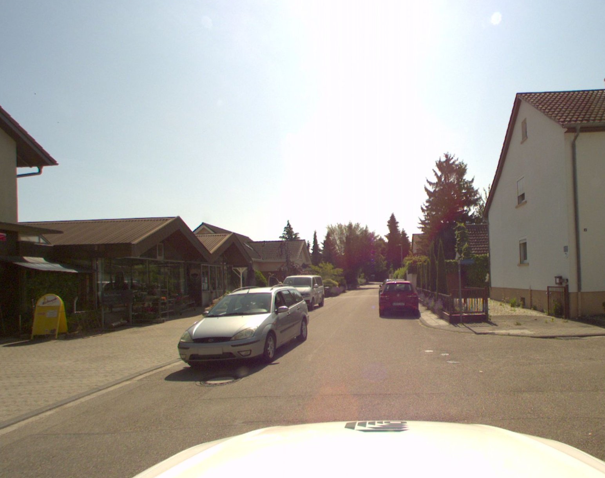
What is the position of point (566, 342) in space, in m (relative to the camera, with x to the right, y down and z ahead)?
(6.12, 2.33, 7.64)

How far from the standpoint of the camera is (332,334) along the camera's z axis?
1076cm

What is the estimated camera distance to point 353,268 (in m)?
62.3

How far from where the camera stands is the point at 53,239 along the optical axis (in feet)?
59.5

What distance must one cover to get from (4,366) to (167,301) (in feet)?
26.7

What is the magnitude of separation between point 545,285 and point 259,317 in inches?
453

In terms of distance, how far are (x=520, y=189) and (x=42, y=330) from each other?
731 inches

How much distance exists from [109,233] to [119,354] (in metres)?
9.31

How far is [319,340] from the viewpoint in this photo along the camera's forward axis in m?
9.77

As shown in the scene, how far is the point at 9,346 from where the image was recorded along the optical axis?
11890 millimetres

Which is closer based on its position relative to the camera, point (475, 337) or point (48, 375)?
point (48, 375)

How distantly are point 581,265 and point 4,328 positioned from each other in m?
19.5

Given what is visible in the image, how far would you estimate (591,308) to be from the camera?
11.1 m

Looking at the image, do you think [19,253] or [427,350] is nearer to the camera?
[427,350]

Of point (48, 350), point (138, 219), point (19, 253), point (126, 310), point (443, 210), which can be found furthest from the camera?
point (443, 210)

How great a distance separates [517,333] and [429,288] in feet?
25.8

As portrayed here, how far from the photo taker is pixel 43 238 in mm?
16505

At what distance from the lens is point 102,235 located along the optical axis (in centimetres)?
1791

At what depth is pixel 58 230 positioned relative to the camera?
1926 cm

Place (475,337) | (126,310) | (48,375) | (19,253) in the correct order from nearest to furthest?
(48,375) < (475,337) < (19,253) < (126,310)

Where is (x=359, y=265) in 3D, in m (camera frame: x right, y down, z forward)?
(10.61, 4.74, 66.90)

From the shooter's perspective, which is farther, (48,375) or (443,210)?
(443,210)

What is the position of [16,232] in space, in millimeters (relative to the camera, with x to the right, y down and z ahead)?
(-9755, -114, 15572)
